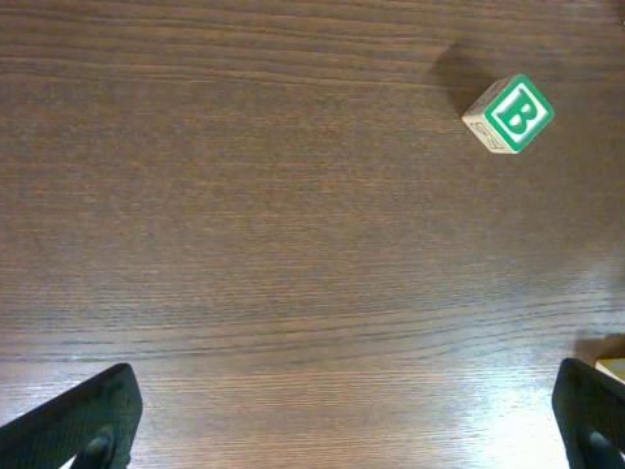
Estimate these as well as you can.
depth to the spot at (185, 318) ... 265 mm
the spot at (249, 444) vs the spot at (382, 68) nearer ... The spot at (382, 68)
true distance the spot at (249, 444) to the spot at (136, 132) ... 208 mm
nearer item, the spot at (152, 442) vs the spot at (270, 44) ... The spot at (270, 44)
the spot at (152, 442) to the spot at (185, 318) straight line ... 89 mm
